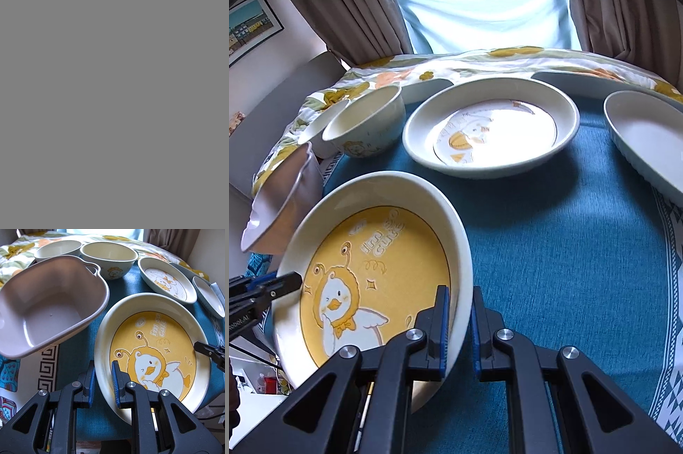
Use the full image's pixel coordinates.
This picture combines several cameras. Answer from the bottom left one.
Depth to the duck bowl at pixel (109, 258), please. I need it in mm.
About 213 mm.
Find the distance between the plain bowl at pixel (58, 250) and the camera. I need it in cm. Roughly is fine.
About 19 cm.
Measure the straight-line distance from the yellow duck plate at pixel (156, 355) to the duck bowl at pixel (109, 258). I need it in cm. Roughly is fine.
About 24 cm.
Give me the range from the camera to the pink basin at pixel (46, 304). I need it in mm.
About 164 mm.
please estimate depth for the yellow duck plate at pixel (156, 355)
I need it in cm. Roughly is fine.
About 15 cm.
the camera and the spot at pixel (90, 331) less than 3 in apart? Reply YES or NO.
NO.
